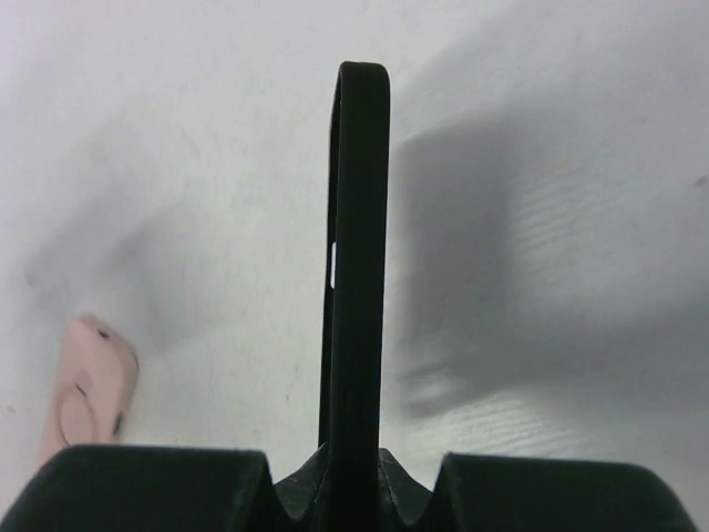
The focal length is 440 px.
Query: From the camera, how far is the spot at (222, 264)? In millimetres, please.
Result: Roughly 236 mm from the viewpoint.
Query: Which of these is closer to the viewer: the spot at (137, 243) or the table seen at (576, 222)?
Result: The table seen at (576, 222), it seems.
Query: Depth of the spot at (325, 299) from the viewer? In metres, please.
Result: It's 0.207 m away.
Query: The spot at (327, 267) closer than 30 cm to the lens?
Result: Yep
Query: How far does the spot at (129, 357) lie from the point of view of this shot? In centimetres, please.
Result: Maybe 29.1 cm.
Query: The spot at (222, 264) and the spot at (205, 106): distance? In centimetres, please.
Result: approx 8.2 cm
